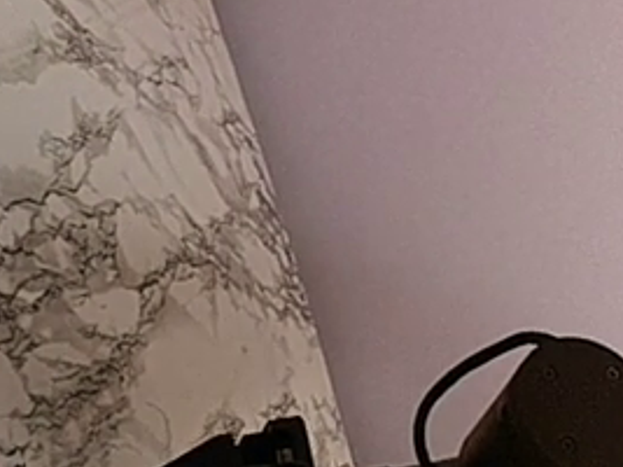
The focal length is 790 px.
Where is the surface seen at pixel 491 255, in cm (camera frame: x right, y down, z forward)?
(19.5, 2.2, 84.5)

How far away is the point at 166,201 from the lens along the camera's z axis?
0.528m

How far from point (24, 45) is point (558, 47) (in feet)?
2.086

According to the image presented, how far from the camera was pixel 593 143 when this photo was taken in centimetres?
83.5

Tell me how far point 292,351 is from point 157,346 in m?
0.284

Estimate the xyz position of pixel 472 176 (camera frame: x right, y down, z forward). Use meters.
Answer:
(0.178, -0.064, 0.859)

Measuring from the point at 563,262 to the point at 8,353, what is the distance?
66.2 centimetres

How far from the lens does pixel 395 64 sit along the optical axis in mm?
893

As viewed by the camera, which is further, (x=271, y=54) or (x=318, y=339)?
(x=271, y=54)

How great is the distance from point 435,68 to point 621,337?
35.7 centimetres

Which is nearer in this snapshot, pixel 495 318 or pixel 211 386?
pixel 211 386

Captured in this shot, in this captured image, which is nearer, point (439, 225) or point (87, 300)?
point (87, 300)

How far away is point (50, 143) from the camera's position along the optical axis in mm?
394

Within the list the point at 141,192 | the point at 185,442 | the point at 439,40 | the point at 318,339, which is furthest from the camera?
the point at 439,40

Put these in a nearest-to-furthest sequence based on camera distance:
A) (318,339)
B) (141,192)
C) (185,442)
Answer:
(185,442) < (141,192) < (318,339)

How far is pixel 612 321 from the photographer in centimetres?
81.2

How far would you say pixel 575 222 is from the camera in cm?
83.0

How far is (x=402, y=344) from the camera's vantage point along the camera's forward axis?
852mm

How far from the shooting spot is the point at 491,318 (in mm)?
838

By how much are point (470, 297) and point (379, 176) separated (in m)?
0.166

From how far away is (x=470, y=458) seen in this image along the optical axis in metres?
0.284

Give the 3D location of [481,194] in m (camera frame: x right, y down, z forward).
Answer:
(0.187, -0.043, 0.854)

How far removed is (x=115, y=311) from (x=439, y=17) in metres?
0.620
